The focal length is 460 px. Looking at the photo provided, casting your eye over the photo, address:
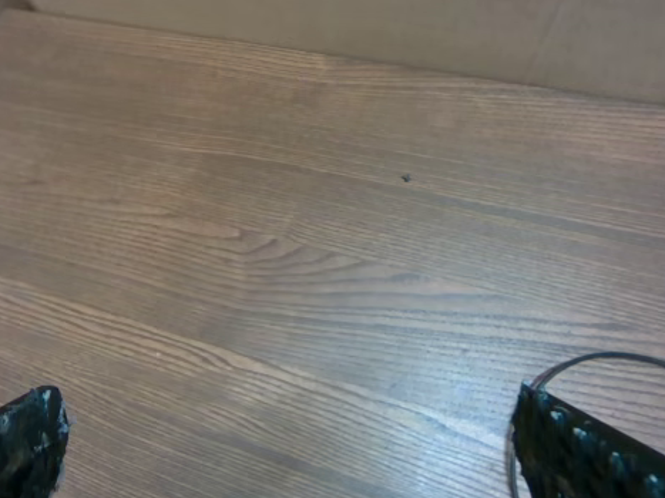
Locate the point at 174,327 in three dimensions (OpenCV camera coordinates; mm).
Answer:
(-156, 77, 443)

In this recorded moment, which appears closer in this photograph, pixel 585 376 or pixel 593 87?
pixel 585 376

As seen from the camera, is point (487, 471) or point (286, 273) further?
point (286, 273)

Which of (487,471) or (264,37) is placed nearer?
(487,471)

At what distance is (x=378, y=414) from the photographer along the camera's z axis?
1.334ft

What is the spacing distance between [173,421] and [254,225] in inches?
8.12

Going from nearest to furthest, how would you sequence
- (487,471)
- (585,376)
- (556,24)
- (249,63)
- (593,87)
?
(487,471)
(585,376)
(556,24)
(593,87)
(249,63)

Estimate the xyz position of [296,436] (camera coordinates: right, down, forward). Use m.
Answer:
(-0.032, 0.163, 0.401)

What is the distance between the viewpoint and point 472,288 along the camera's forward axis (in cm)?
44.9

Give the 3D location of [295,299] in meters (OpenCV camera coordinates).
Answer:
(-0.037, 0.049, 0.450)

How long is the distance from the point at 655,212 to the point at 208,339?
45.2 centimetres

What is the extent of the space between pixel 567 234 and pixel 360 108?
0.254 meters

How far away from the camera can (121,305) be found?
453mm

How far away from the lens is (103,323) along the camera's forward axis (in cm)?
44.6

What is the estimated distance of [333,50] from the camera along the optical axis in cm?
56.9

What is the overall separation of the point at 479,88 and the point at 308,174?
0.222 m

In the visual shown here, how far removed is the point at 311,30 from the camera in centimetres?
55.2

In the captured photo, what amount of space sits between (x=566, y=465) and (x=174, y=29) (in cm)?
66.6

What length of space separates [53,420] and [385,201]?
42.5cm

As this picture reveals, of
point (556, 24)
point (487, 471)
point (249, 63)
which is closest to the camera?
point (487, 471)

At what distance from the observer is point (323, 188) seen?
0.498 m

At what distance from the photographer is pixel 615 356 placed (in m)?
0.421

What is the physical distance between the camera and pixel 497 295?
0.446m
